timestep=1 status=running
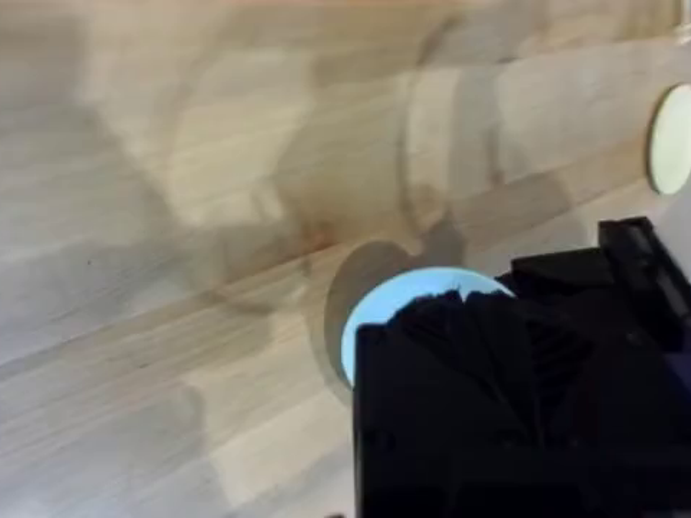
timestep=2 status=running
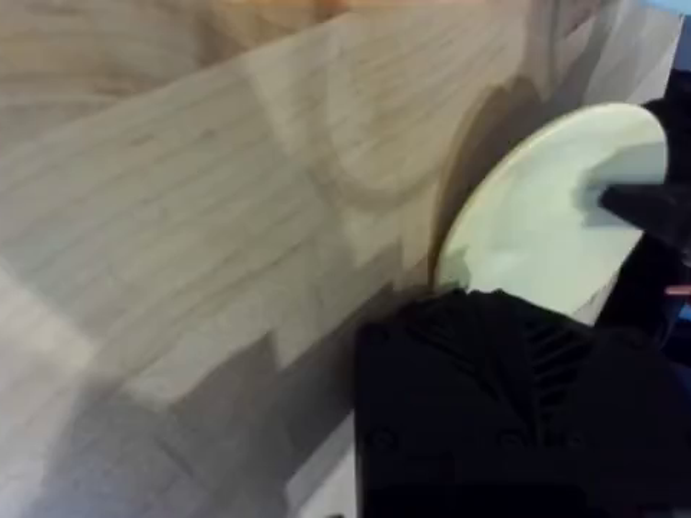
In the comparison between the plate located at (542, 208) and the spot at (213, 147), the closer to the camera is the spot at (213, 147).
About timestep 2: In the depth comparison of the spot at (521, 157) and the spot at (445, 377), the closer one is the spot at (445, 377).
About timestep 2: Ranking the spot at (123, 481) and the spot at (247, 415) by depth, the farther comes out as the spot at (247, 415).
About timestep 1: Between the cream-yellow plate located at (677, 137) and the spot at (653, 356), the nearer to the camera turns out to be the spot at (653, 356).
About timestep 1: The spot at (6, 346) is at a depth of 22.5 cm.
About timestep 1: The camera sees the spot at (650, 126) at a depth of 54.3 cm.
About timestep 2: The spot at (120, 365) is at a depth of 9.2 cm.
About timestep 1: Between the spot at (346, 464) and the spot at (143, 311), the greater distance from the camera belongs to the spot at (346, 464).
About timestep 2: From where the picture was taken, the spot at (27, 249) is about 7.4 cm away.
